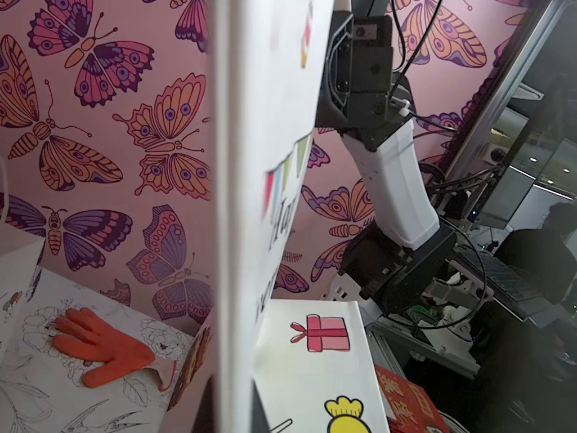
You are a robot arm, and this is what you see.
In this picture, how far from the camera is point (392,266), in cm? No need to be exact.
51 centimeters
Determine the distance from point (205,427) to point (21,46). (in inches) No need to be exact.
31 inches
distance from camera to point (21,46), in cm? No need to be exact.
61 centimeters
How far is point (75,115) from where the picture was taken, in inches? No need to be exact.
26 inches
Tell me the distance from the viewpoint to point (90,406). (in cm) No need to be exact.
54 centimeters
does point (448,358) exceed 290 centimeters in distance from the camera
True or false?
false
